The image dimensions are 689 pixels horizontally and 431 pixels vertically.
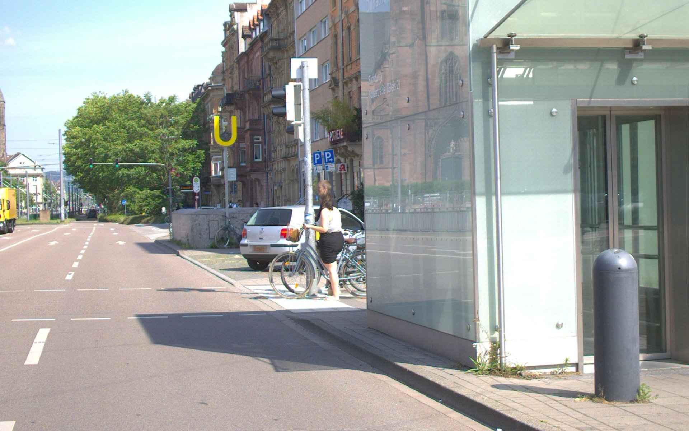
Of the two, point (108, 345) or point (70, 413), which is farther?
point (108, 345)

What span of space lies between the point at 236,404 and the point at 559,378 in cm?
259

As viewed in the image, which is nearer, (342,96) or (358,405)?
(358,405)

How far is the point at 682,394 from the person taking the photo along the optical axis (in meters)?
8.74

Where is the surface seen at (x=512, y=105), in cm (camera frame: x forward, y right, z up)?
(953, 132, 81)

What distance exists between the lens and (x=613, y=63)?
32.0 ft

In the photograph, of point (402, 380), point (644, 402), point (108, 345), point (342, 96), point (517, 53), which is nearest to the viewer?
point (644, 402)

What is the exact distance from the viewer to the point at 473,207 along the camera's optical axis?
384 inches

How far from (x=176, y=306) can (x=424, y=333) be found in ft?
23.1

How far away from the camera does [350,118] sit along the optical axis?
6694 centimetres

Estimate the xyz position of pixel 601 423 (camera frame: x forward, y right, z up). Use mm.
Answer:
(7555, 1591, -1295)

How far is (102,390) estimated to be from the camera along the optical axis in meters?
9.71

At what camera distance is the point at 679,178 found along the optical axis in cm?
1035

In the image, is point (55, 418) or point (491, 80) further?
point (491, 80)

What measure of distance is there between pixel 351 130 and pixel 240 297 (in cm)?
4945

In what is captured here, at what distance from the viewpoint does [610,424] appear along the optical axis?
757cm

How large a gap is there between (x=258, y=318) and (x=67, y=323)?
235 centimetres

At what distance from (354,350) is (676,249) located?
10.6ft

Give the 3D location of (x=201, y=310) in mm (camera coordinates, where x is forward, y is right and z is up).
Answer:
(16631, -1909, -1330)

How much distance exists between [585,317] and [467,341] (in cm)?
96

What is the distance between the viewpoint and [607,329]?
317 inches

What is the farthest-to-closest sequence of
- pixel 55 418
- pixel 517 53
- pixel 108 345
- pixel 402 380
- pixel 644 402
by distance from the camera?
pixel 108 345, pixel 402 380, pixel 517 53, pixel 55 418, pixel 644 402

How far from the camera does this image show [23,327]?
48.2ft
